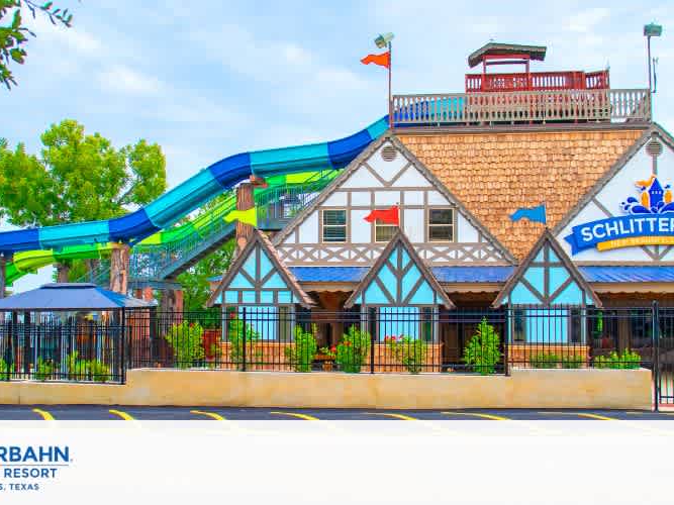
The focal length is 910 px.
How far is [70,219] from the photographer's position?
169 feet

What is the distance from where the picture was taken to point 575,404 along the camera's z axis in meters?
19.0

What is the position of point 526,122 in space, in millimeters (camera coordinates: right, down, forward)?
(6413, -4386, 30850)

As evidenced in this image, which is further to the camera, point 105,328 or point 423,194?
point 423,194

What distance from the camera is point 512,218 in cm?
2769

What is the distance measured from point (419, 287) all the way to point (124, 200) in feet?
102

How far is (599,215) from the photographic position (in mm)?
27817

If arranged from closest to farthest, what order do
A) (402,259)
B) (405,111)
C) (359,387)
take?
(359,387)
(402,259)
(405,111)

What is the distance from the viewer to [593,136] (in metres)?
29.3

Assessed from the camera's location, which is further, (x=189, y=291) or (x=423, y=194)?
(x=189, y=291)

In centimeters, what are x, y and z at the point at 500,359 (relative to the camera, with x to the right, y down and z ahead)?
(388, 253, 2166)

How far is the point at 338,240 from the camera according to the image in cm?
2849

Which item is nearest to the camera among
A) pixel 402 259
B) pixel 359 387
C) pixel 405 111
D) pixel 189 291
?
pixel 359 387

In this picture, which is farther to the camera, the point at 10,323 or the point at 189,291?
the point at 189,291

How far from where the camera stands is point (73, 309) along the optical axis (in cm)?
2222

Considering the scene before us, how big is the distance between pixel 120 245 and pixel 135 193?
1843cm

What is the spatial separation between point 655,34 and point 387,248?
11921 millimetres

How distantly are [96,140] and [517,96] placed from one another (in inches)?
1173

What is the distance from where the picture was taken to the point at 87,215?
50333 millimetres

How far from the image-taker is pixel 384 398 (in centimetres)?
1923

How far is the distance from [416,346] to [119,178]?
35053 mm

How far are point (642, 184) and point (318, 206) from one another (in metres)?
9.87

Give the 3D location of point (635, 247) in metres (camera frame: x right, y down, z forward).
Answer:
(9.02, -0.14, 27.71)
